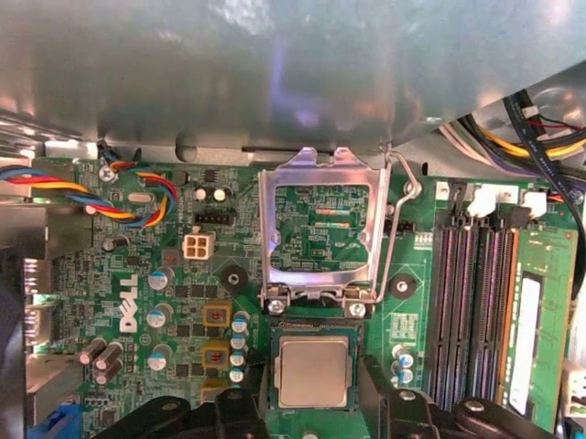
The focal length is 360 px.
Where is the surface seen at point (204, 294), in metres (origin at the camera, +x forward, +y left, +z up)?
(0.163, 0.040, -0.032)

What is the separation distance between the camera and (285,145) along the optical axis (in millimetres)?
152

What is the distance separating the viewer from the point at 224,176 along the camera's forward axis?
0.159m

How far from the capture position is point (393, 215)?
14.7cm

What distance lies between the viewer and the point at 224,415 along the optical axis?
0.311 ft

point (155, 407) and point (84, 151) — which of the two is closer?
point (155, 407)

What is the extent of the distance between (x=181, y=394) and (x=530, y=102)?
207 millimetres

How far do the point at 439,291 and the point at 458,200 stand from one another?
0.041 m

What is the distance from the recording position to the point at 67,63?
0.062 metres

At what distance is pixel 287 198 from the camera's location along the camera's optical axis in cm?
16.0

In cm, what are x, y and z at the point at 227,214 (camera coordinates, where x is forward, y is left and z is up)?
(15.3, 2.8, 0.4)

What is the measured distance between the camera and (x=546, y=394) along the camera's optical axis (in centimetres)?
13.3

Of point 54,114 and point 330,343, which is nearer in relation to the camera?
point 54,114

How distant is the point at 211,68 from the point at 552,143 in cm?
15.0

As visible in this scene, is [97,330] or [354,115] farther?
[97,330]

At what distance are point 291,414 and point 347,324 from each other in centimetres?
5.0

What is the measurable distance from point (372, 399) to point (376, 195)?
0.074 metres

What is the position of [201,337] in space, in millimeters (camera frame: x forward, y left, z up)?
(164, 42, -51)

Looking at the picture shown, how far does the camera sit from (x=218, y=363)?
158 millimetres

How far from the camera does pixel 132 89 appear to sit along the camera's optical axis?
0.076 meters

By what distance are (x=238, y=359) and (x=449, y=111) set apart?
128 mm
